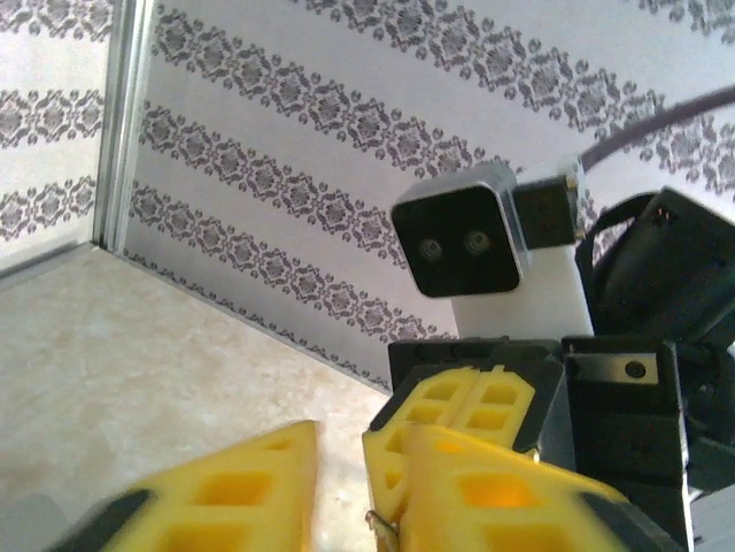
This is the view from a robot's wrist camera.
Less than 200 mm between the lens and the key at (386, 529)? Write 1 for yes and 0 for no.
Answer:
1
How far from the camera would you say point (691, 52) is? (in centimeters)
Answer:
Approximately 48.7 cm.
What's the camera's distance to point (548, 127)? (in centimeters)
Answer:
55.0 cm.
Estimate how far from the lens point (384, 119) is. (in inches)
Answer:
Roughly 23.5 in from the viewpoint.
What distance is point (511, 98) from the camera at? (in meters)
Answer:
It's 0.549 m away.
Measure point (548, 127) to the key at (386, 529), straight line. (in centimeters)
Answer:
Around 55.6 cm, point to point.
